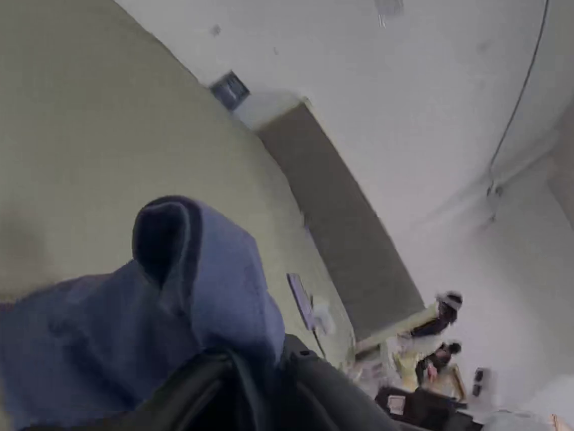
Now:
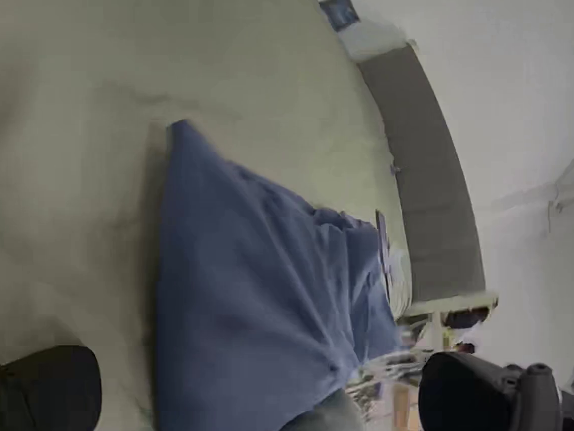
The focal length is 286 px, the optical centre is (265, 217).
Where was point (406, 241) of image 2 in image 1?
[334, 288]
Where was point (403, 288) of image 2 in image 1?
[339, 333]
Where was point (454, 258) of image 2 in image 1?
[385, 292]
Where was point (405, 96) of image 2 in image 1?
[305, 153]
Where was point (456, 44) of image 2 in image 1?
[348, 85]
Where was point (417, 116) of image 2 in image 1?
[319, 169]
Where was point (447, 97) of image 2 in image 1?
[355, 136]
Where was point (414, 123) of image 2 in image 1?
[318, 176]
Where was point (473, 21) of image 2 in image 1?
[358, 59]
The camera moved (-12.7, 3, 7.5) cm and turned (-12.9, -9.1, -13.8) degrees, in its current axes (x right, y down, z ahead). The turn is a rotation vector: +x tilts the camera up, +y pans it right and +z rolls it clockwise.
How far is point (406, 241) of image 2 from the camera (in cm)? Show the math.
Match in image 1: (334, 288)
Lens distortion: too large to triangulate
Estimated depth ~ 93.7 cm
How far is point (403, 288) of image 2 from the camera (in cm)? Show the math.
Match in image 1: (339, 333)
Lens distortion: too large to triangulate
Estimated depth ~ 83.5 cm
